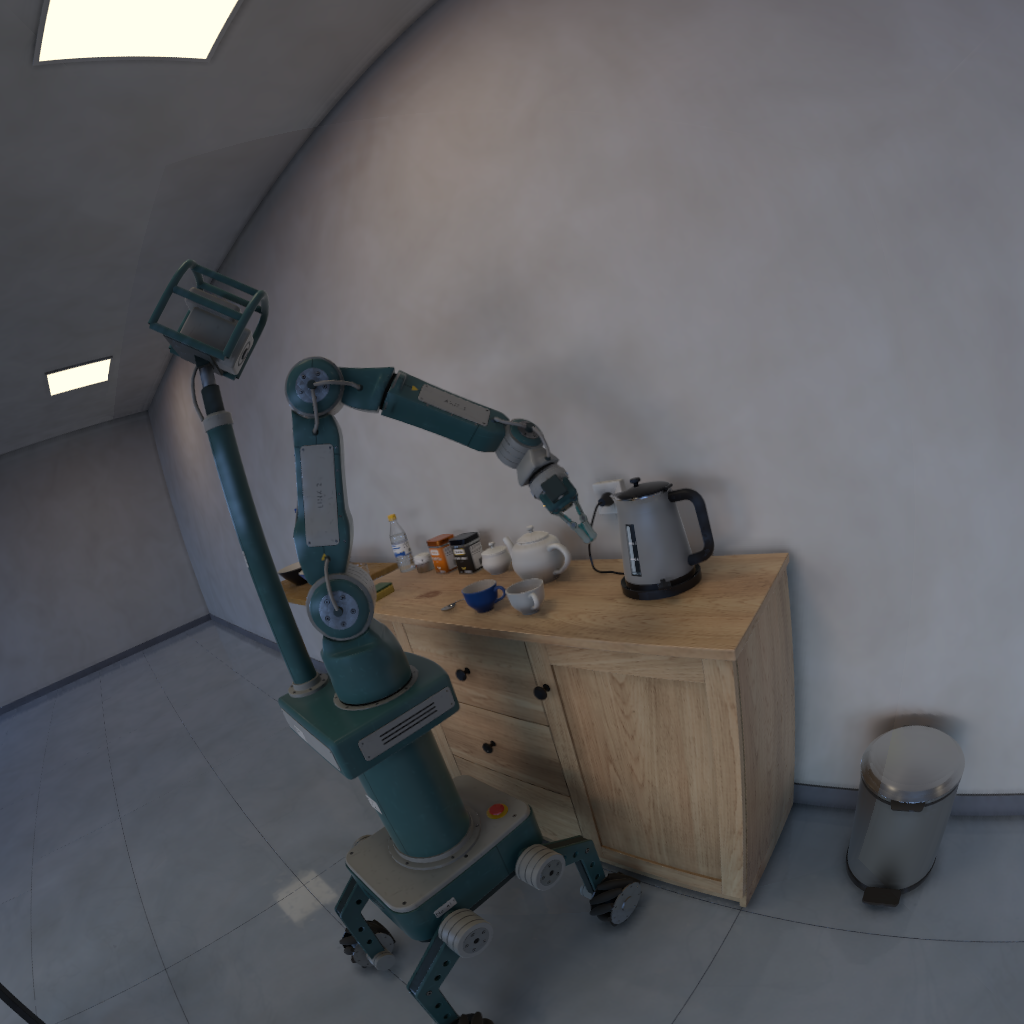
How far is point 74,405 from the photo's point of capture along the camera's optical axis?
3622 millimetres

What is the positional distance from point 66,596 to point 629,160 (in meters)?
6.432

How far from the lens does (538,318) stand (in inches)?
50.66

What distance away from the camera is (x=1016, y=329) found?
575 mm

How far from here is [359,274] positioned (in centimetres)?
170.5

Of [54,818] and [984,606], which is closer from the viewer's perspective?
[984,606]

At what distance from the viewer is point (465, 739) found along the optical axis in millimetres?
1378

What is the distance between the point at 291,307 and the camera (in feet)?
6.854

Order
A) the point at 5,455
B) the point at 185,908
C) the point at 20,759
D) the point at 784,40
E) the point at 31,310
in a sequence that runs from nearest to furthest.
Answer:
the point at 784,40 < the point at 185,908 < the point at 31,310 < the point at 20,759 < the point at 5,455

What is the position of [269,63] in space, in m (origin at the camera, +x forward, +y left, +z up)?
(1.130, 0.827, 1.530)

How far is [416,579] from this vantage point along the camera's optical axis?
1.706 metres

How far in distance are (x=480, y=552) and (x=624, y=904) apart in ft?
3.646

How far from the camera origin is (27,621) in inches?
148.86

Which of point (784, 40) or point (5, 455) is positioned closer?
point (784, 40)

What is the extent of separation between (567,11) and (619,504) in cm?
130.4

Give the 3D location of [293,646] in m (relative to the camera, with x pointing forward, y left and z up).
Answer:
(0.899, 0.419, -0.258)

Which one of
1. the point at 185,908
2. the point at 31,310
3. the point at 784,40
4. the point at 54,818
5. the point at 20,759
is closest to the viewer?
the point at 784,40

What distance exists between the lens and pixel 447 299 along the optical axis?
4.822ft

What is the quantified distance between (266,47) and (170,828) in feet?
10.110

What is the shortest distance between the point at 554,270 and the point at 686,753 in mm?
1156

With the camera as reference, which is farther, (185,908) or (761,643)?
(185,908)

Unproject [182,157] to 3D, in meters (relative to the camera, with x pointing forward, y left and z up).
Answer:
(1.425, 1.339, 1.441)

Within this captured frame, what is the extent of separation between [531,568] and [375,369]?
0.674 meters
